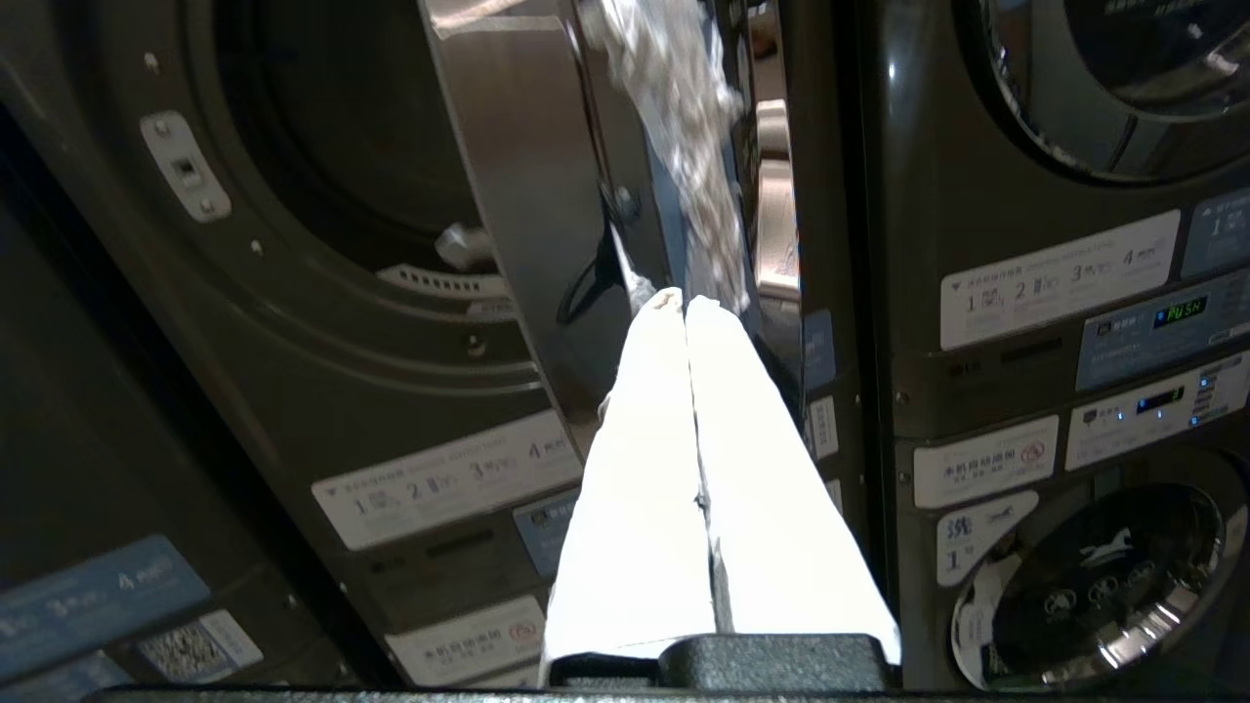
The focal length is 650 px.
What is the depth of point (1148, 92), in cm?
63.5
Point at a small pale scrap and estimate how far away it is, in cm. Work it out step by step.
Pixel: (458, 244)
Edge pixels: (455, 222), (470, 267)
Size in the image = √((470 - 455)² + (267 - 222)²) = 47 px
Physical size ≈ 4.4 cm
Distance from the camera = focal length · physical size / size in the image = 650 · 4.4 / 47 = 60.9 cm
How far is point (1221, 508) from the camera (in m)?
1.03
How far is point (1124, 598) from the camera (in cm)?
108.4
